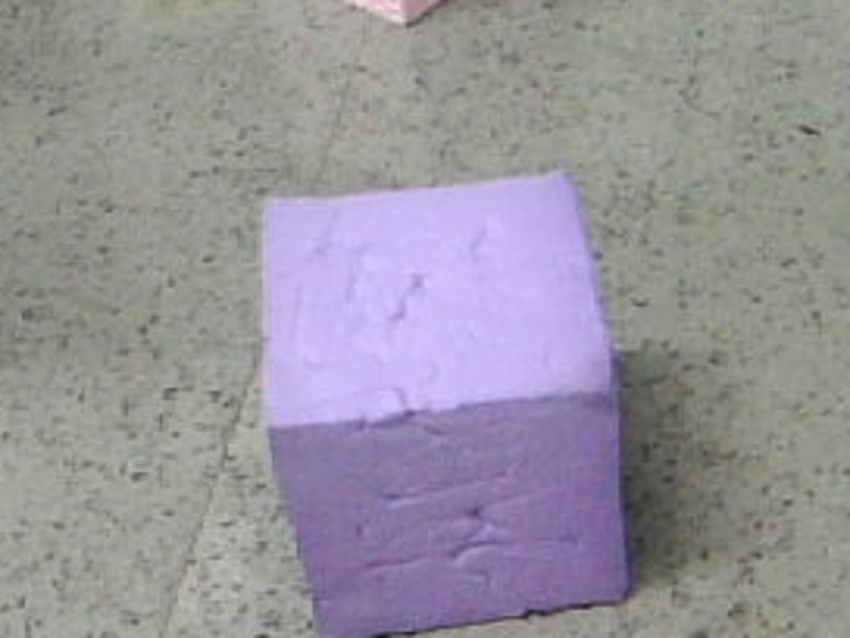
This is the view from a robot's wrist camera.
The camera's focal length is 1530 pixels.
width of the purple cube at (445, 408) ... 5.8 cm
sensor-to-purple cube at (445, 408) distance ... 25.2 cm
